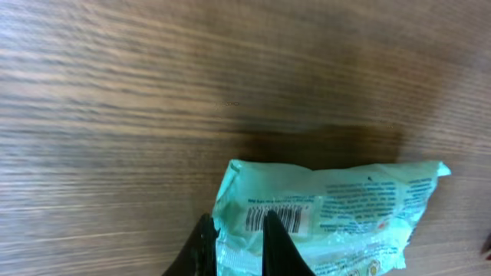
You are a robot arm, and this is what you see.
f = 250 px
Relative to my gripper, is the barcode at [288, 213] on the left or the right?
right
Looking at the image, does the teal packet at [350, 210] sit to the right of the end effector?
yes
